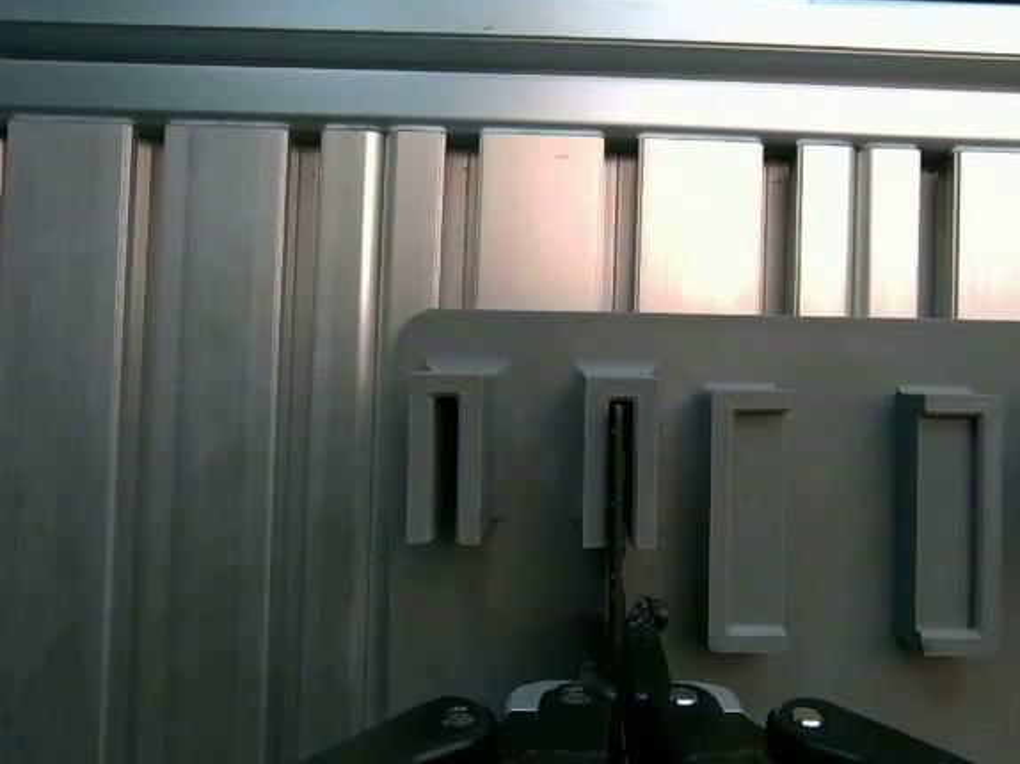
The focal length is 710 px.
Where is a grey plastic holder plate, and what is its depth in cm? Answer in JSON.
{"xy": [859, 487], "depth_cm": 16.7}
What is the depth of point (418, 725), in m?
0.098
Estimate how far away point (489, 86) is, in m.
0.175
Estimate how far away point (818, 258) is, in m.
0.175
